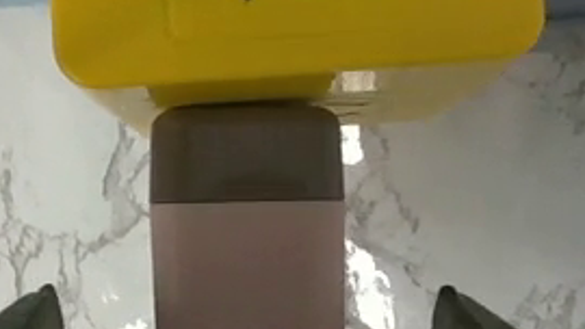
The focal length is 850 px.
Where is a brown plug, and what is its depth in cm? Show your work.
Location: (243, 269)
Opposite edges: (152, 269), (343, 269)
Span in pixels = 343 - 152 = 191 px
Real span ≈ 2.6 cm
Depth = focal length · real span / span in pixels = 850 · 2.6 / 191 = 11.6 cm
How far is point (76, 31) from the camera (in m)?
0.101
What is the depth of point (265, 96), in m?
0.114
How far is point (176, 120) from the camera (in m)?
0.115
